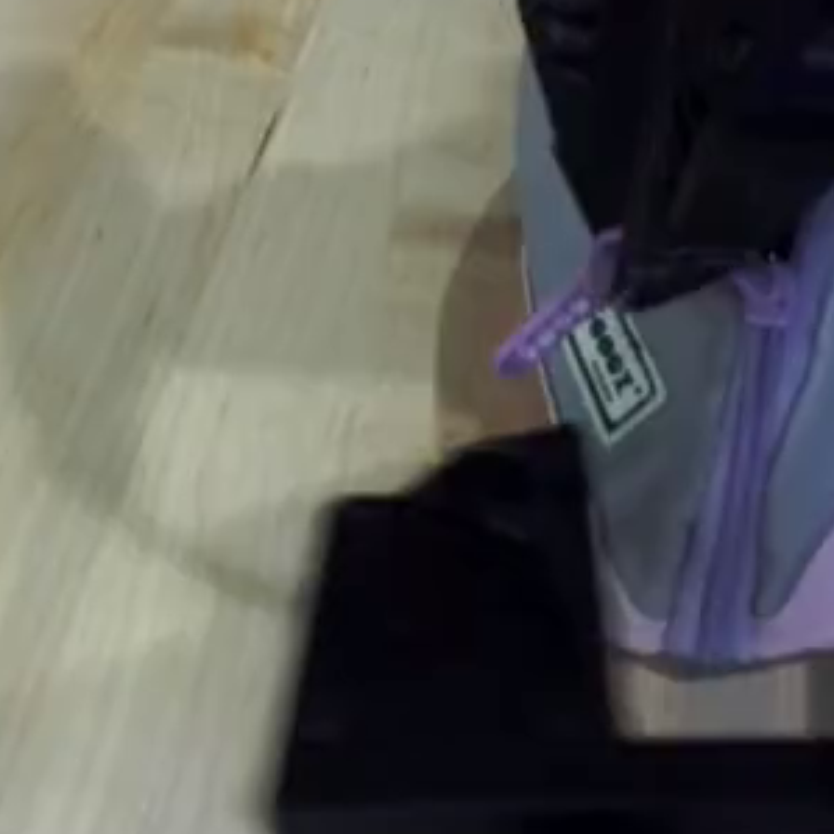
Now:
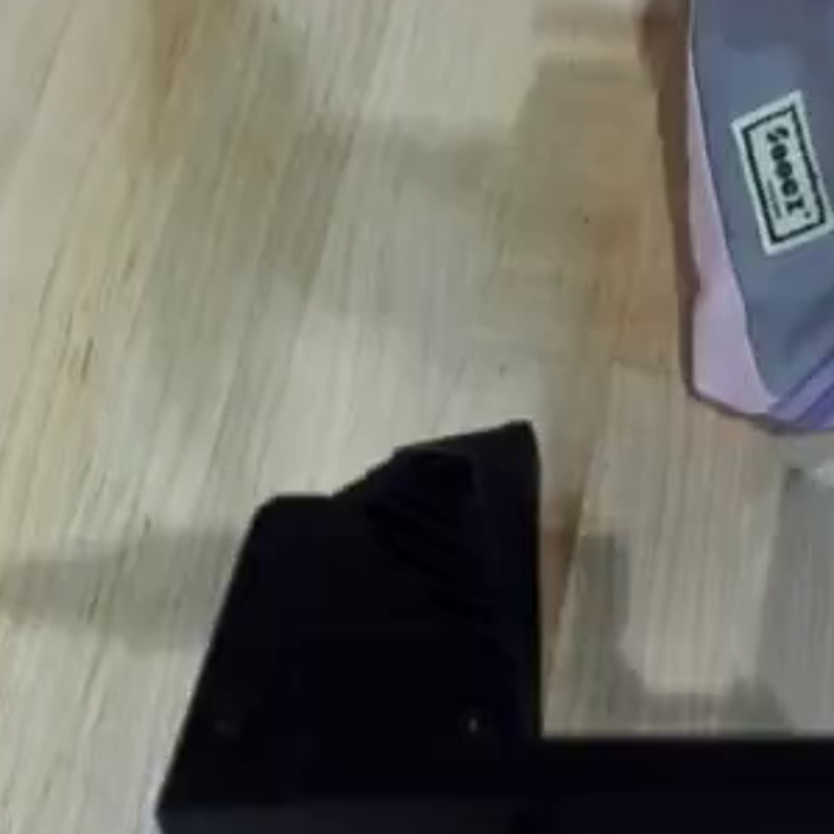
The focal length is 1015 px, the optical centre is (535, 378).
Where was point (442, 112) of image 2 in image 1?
[281, 326]
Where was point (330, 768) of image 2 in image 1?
on the gripper
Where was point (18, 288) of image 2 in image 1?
out of view
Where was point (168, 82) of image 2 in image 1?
out of view
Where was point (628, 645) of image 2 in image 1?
out of view
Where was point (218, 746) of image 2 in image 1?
on the gripper
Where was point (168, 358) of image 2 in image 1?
out of view
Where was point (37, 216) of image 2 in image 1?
out of view
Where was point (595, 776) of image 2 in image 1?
on the gripper
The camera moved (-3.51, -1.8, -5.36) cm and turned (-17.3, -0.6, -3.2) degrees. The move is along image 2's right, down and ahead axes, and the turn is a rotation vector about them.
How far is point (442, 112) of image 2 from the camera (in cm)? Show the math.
Match in image 1: (281, 326)
Lens distortion: small
With the camera's turn undone = (281, 326) rotated by (17.3, 0.6, 3.2) degrees = (288, -11)
Parallax in x = 288 - 442 = -154 px
Pixels from centre = 288 - 535 = -247 px
Depth = (focal length × move right - pixels from centre × move ahead) / parallax = (1015 × (-3.51) - (-247) × (-5.36)) / (-154) = (-3562.65 - 1323.92) / (-154) = -4886.57 / (-154) = 31.7 cm
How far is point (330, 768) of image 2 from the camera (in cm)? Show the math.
Match in image 1: it moves with the camera, so can't triangulate
Depth by eye ≈ 11.6 cm
